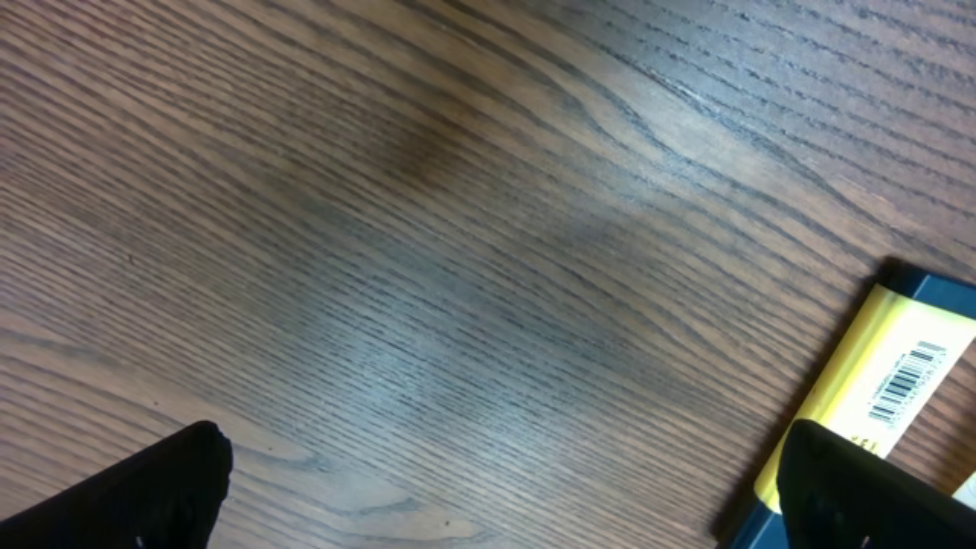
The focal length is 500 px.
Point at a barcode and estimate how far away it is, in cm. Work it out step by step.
Location: (923, 357)
Edge pixels: (877, 419), (931, 345)
Apparent size = sqrt((931 - 877)**2 + (419 - 345)**2) = 92 px
True size ~ 2.5 cm
Depth = focal length * true size / apparent size = 500 * 2.5 / 92 = 13.6 cm
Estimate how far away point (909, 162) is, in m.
0.128
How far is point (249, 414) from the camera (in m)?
0.179
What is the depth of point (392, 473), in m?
0.182
